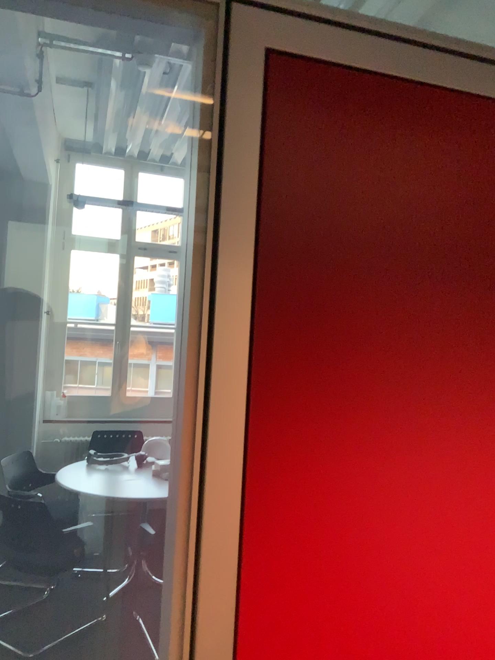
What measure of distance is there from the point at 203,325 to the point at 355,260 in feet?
0.76

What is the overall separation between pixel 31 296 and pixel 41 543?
2.44 metres

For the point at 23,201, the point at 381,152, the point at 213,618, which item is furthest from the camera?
the point at 23,201

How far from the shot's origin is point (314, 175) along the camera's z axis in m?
0.74

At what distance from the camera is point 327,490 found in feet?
2.43

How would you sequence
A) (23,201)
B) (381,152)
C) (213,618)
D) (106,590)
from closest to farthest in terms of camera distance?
(213,618) < (381,152) < (106,590) < (23,201)

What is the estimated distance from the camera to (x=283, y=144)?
73 centimetres

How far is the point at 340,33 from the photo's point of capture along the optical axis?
2.49 ft

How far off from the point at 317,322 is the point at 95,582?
3.56m

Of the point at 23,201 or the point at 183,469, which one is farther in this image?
the point at 23,201

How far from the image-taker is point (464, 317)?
0.81 m

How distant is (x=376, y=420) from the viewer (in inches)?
30.1

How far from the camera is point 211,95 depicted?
27.8 inches

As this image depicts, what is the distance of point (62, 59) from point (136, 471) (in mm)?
2787

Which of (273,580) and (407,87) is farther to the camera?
(407,87)

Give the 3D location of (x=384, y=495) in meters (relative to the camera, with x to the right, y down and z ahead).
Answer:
(0.19, 0.24, 0.77)

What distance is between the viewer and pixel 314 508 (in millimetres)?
735

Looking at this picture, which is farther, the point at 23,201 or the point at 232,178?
the point at 23,201

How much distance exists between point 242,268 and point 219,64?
265 millimetres

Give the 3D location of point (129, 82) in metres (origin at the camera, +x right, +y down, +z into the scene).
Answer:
(-0.81, -1.66, 3.77)

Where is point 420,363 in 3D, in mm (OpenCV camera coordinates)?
(250, 58, 786)

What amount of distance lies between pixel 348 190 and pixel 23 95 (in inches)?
115

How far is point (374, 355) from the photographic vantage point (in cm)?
76
